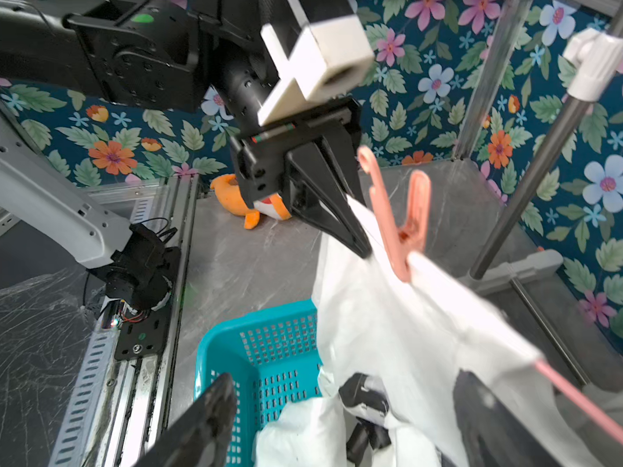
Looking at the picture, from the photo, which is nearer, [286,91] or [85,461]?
[286,91]

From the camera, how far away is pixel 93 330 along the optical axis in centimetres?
54.7

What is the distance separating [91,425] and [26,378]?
5.62 inches

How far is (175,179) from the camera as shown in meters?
0.782

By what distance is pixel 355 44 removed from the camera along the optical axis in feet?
0.428

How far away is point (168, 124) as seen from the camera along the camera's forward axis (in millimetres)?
685

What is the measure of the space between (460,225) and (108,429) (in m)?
0.707

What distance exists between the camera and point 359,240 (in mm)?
185

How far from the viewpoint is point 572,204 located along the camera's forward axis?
0.512 m

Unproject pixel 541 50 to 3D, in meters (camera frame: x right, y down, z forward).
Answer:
(0.454, -0.338, 0.531)

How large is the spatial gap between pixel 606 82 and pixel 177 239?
70.7cm

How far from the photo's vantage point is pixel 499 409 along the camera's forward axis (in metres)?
0.074

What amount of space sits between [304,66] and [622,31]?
11.25 inches

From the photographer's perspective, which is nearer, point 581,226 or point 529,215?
point 581,226

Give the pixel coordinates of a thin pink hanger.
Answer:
(607,423)

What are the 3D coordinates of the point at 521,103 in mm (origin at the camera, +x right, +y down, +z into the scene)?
(459, -265, 596)

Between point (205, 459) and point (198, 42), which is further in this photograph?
point (198, 42)

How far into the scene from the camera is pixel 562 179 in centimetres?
52.6
